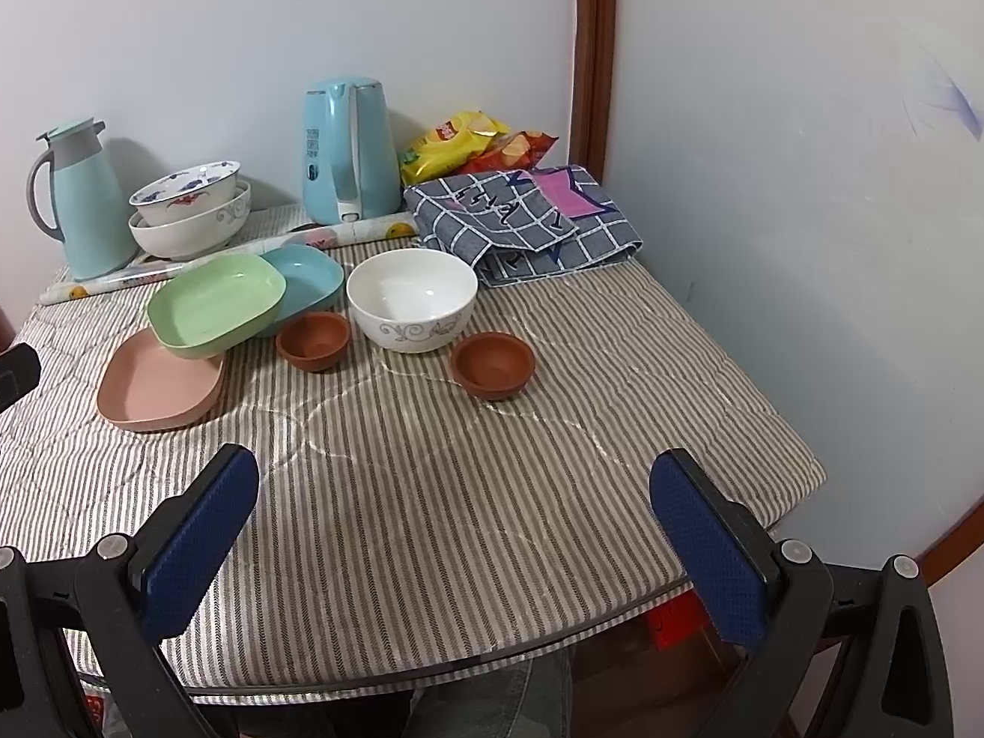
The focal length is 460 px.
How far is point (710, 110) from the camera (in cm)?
50.8
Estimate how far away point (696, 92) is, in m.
0.53
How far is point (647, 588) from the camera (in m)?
0.25
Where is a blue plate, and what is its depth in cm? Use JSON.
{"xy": [314, 278], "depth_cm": 52.9}
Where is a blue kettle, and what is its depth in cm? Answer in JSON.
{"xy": [352, 170], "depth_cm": 54.2}
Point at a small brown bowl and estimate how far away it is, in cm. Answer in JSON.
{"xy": [493, 366], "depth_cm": 41.6}
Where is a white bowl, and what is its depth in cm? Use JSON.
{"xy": [410, 298], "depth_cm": 47.2}
